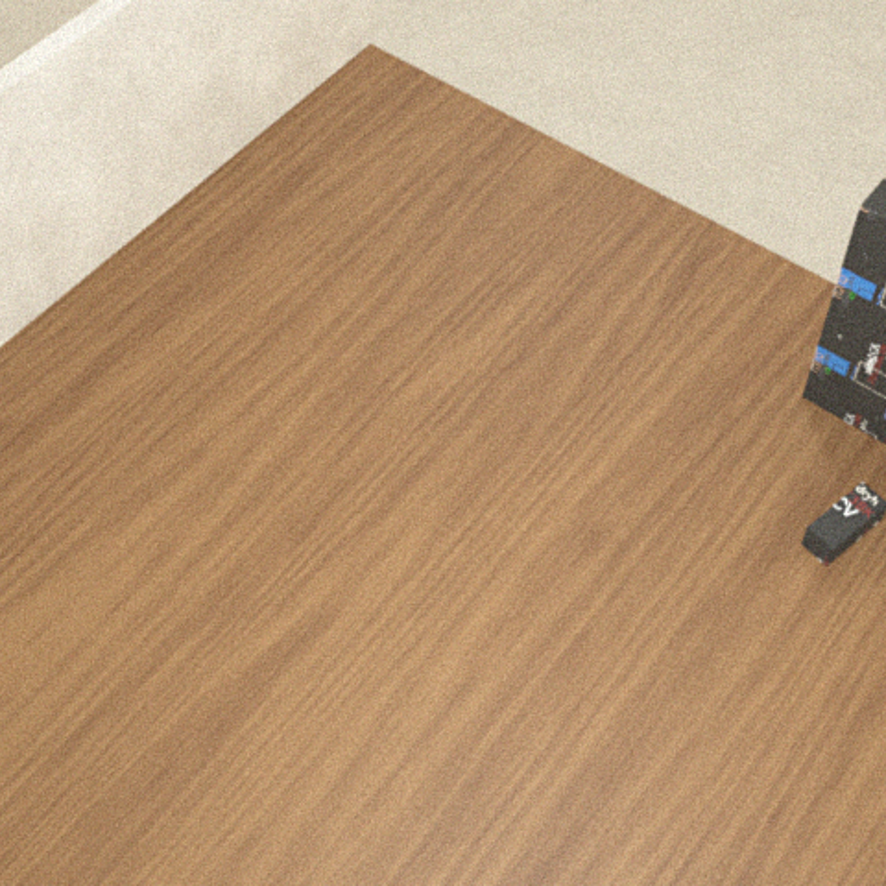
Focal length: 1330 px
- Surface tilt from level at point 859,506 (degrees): 0 degrees
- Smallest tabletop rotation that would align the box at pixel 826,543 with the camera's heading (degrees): 55 degrees
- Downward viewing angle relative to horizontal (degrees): 56 degrees
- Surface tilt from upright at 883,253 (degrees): 0 degrees
